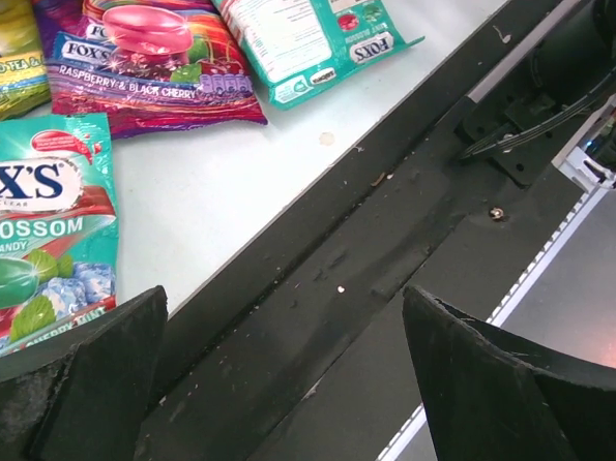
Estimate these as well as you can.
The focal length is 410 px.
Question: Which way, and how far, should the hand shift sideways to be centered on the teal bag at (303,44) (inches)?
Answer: right by 0.5 inches

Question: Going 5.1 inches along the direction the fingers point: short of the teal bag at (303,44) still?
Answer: yes

